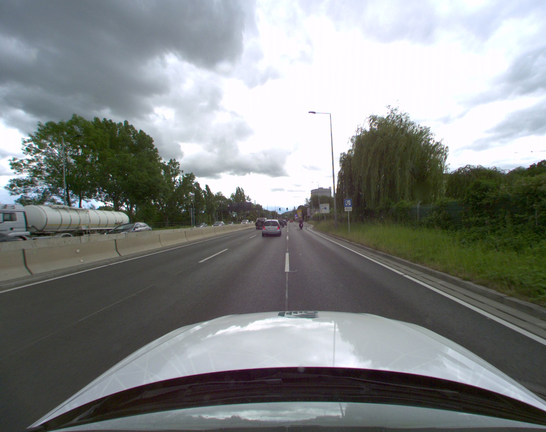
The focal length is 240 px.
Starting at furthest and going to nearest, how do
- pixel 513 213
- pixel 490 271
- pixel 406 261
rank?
pixel 513 213 > pixel 406 261 > pixel 490 271

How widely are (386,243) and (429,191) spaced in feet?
55.5

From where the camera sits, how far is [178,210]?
246ft

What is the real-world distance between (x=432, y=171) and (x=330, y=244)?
52.5 ft

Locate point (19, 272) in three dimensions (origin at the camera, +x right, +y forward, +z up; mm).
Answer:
(-6750, 7221, -1501)

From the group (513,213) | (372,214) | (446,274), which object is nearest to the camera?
(446,274)

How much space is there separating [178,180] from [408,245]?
66.7 m

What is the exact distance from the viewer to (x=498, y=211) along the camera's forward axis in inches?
354

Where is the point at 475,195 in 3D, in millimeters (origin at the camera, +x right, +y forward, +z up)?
(8867, 9949, 902)

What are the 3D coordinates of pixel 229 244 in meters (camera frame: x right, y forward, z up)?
(-2.67, 15.78, -1.80)

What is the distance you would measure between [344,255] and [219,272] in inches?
207

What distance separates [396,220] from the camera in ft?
60.6

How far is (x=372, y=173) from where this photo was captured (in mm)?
21492

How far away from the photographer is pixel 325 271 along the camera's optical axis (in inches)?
279

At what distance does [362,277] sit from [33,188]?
1774 inches

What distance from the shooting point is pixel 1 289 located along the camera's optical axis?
6.28 meters

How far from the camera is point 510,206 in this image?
8.49 m

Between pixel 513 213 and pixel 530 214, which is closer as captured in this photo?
pixel 530 214

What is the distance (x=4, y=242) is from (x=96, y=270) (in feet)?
15.8

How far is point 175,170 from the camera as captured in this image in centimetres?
6886

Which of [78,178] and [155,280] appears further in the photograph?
[78,178]

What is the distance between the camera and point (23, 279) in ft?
22.8

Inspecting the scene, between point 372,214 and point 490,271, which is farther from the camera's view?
point 372,214
